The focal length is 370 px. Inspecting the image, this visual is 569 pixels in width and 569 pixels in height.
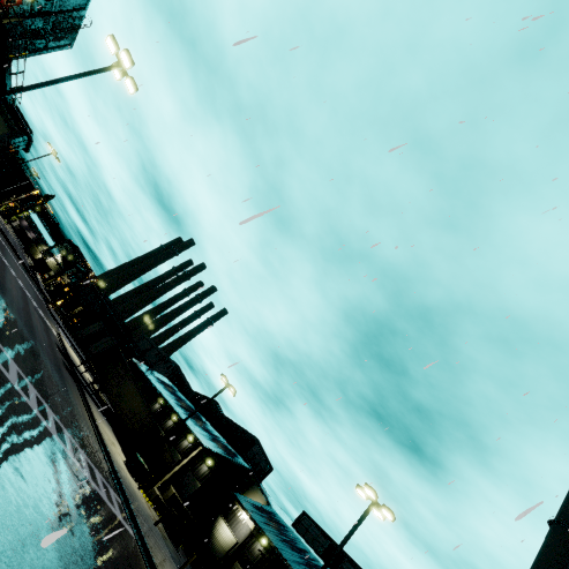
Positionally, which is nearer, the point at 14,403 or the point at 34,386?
the point at 14,403

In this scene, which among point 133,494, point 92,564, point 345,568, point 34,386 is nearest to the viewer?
point 92,564

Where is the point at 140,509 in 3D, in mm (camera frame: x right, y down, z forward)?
(-8577, 13132, 22995)

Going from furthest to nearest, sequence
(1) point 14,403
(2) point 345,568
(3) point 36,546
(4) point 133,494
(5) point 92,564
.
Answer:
(2) point 345,568, (4) point 133,494, (1) point 14,403, (5) point 92,564, (3) point 36,546

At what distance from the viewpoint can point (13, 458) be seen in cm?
1008

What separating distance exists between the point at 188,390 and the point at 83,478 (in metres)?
36.6

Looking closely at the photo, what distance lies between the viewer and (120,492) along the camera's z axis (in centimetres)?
2165

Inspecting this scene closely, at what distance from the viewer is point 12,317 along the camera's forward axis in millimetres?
22842

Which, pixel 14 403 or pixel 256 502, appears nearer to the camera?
pixel 14 403

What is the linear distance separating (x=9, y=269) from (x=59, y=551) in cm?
3980

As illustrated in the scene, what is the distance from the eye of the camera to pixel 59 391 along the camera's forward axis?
75.5ft

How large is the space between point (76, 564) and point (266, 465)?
3517cm

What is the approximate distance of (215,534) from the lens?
36.2m

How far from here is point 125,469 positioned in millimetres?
27658

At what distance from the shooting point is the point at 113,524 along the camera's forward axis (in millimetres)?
16132

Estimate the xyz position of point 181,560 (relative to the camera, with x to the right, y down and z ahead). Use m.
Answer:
(-7.43, 19.57, 28.24)

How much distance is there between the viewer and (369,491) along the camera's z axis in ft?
67.5

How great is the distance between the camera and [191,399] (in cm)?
4977

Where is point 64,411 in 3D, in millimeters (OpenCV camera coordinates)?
(-12014, 6753, 20637)

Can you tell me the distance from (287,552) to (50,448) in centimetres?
2452

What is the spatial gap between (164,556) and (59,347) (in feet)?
85.8

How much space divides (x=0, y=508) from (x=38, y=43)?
38910mm

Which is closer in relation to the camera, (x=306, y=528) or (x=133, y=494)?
(x=133, y=494)
